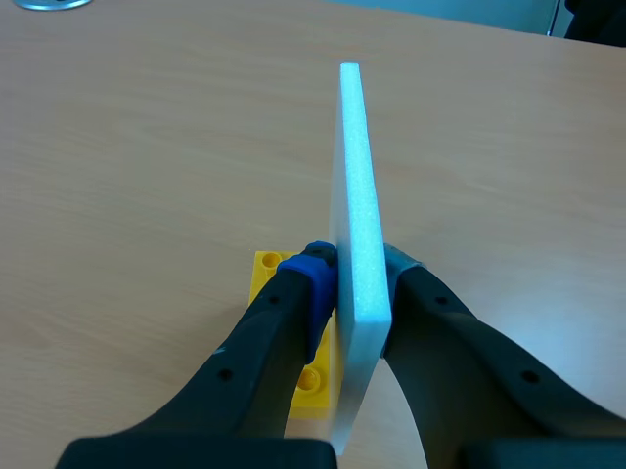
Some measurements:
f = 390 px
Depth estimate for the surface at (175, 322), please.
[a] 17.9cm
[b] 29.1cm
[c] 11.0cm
a
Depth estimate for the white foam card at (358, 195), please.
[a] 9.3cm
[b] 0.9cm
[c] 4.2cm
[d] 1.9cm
a
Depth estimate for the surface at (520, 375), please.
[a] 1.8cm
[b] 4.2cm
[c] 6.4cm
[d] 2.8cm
c
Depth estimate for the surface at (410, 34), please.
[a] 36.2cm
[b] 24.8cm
a
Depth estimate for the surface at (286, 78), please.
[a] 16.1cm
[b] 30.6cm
b
